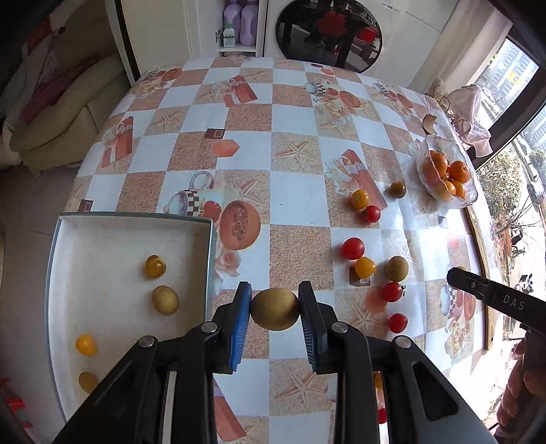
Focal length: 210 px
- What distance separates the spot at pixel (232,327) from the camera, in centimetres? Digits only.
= 7.6
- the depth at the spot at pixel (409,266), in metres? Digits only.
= 0.214
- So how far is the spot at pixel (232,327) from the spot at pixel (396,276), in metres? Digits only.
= 0.183
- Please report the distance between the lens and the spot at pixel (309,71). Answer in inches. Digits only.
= 13.0
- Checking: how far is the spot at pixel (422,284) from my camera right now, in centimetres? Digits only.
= 20.8
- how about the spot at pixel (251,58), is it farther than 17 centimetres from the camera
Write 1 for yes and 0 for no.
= 1
